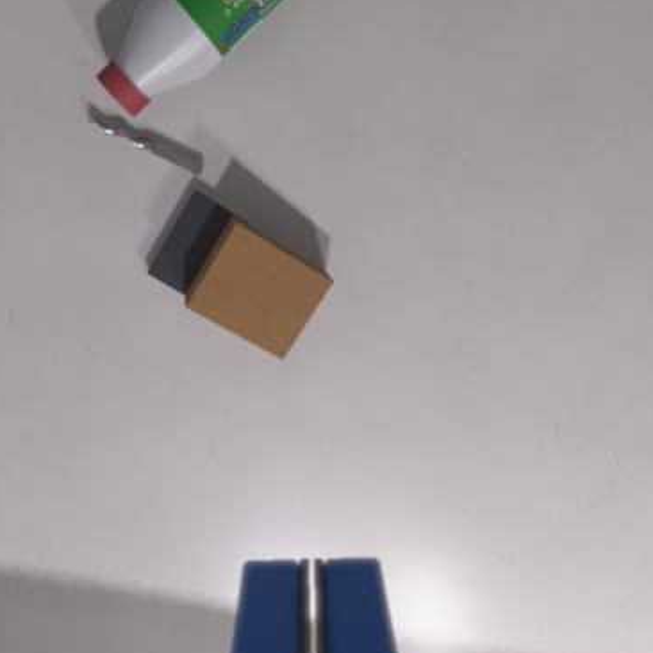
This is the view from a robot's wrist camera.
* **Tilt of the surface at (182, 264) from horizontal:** 0°
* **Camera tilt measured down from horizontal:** 75°
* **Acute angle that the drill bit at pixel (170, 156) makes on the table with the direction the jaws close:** 26°
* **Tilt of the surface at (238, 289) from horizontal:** 8°
